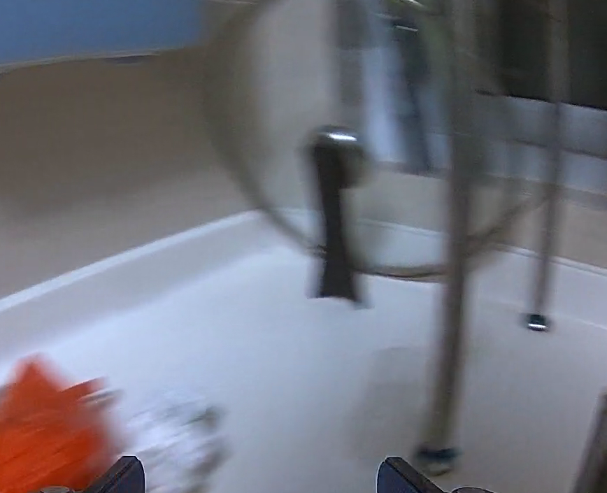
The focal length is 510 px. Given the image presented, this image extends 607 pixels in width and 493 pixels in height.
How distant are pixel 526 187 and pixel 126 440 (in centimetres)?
44.9

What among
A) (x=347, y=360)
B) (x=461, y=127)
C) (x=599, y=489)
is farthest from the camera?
(x=347, y=360)

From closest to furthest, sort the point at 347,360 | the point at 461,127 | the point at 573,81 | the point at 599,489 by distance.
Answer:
the point at 461,127 → the point at 599,489 → the point at 347,360 → the point at 573,81

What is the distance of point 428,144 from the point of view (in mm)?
580

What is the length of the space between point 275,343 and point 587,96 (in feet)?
1.527

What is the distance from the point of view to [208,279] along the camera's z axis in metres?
0.590

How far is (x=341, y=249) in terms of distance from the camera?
1.656 feet

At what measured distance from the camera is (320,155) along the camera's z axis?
1.561 feet

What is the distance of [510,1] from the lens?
0.574m

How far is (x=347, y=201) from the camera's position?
1.601 ft

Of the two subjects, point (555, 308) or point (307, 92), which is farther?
point (307, 92)

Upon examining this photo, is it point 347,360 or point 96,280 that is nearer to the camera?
point 347,360

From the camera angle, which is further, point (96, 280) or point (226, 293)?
point (226, 293)

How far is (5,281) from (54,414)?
0.690ft

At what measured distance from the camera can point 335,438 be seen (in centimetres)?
32.2

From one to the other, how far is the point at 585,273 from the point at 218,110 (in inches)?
16.96

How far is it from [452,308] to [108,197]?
366 mm

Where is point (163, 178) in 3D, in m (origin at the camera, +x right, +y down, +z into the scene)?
(-0.148, -0.076, 0.549)

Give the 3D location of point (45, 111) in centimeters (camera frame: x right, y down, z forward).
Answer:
(-22.7, -13.0, 42.1)

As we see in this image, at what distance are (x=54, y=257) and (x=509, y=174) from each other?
1.545 ft

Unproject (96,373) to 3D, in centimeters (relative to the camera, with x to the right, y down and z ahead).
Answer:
(-17.0, 10.1, 39.6)

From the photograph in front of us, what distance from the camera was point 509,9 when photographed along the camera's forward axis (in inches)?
22.85

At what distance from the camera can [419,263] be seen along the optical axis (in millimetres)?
570
